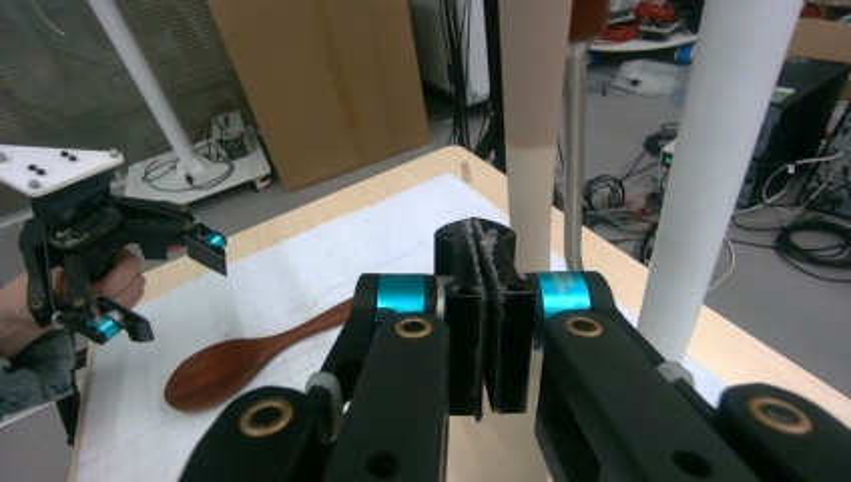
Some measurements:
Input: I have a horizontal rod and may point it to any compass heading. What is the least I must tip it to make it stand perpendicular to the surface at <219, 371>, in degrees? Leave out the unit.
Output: 81
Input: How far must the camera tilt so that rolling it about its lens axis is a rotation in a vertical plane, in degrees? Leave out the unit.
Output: 37
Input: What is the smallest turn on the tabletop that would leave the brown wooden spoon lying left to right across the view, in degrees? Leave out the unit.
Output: 23
